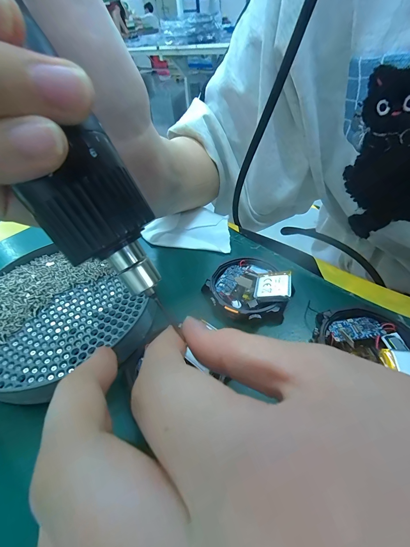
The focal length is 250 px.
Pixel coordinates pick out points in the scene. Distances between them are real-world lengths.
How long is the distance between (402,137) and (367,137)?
2.2 cm

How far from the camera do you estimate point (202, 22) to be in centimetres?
173.5

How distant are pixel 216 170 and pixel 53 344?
20.3cm

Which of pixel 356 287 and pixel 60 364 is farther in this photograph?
pixel 356 287

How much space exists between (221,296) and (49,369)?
0.332 feet

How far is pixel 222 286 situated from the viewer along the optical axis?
0.533 feet

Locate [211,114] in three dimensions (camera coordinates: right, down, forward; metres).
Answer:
(0.006, -0.149, 0.235)

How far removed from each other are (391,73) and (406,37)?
0.048 ft

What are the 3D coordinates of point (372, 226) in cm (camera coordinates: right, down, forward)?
(13.1, -3.6, 19.4)

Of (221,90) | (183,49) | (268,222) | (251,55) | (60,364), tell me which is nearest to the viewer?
(60,364)

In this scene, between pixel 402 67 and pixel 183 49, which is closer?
pixel 402 67

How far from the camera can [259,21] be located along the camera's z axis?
18.0cm

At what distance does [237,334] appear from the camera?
9.0 cm

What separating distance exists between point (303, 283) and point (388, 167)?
0.090 m

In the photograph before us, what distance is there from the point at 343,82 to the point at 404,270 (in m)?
0.168

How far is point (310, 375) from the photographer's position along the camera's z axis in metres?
0.066

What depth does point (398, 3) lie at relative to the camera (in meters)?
0.128

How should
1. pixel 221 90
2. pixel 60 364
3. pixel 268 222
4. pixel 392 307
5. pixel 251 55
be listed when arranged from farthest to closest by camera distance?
pixel 268 222 → pixel 221 90 → pixel 251 55 → pixel 392 307 → pixel 60 364

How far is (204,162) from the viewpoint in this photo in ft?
0.800

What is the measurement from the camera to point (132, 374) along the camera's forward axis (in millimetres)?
126

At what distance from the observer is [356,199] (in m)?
0.194

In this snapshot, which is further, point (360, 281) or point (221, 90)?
point (221, 90)

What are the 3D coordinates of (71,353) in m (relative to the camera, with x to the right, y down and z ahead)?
(-0.072, 0.043, 0.135)
